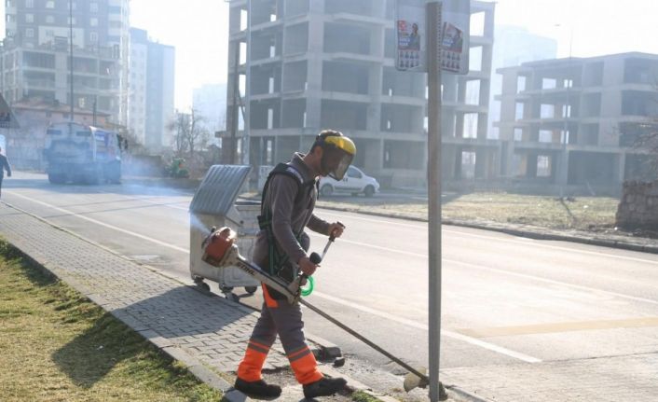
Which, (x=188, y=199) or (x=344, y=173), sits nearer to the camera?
(x=344, y=173)

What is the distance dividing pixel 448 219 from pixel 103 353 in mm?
16332

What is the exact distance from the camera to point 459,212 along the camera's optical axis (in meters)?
24.8

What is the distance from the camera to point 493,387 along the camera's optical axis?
489 centimetres

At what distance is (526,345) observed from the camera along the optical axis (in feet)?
20.2

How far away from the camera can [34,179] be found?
134ft

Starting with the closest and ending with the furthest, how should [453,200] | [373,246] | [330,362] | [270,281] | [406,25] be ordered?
[270,281] → [330,362] → [406,25] → [373,246] → [453,200]

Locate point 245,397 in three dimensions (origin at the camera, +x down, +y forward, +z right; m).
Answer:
(1.22, 4.18, -0.52)

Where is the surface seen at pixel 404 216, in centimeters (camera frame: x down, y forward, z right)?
(50, 2152, 239)

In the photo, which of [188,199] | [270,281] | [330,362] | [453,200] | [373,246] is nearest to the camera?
[270,281]

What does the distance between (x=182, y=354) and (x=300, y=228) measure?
1399mm

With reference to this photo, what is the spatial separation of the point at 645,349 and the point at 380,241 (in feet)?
28.3

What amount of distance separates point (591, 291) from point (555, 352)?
3.53 meters

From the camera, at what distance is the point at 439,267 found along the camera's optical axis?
4184 mm

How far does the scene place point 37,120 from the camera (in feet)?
256

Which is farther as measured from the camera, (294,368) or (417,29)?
(417,29)

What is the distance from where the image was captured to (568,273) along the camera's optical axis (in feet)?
35.4

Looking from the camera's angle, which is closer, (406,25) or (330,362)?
(330,362)

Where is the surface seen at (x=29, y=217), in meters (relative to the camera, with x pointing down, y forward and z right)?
(0.38, 15.38, -6.82)

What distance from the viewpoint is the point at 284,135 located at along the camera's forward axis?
57688 millimetres

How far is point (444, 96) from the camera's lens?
205ft

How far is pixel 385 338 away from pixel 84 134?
33429 millimetres

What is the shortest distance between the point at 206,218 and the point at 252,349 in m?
3.55
